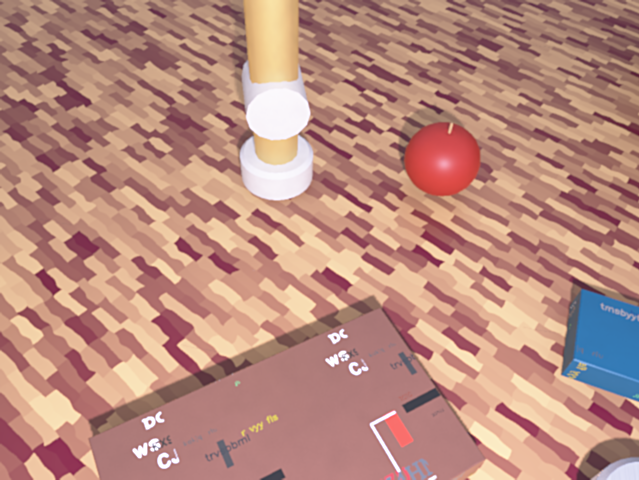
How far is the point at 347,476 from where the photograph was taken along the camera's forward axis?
1.180 ft

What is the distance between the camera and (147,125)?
61.3cm

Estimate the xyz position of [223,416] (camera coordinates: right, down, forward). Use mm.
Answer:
(-64, 118, 382)

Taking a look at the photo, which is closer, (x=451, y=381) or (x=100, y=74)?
(x=451, y=381)

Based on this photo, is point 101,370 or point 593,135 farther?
point 593,135

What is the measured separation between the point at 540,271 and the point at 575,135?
0.206 meters

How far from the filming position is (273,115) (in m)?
0.475

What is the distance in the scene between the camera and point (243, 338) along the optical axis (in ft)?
1.487

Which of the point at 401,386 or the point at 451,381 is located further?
the point at 451,381

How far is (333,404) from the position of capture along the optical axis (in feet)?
1.278

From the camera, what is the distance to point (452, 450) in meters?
0.372

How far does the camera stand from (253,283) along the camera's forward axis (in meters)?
0.487

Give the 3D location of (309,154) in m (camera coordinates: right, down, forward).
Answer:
(-0.009, -0.081, 0.542)

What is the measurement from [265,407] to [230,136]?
0.318 meters

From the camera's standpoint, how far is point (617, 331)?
43.9 cm

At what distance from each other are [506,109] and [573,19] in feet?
0.802

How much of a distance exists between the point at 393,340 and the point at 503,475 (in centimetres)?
11.7
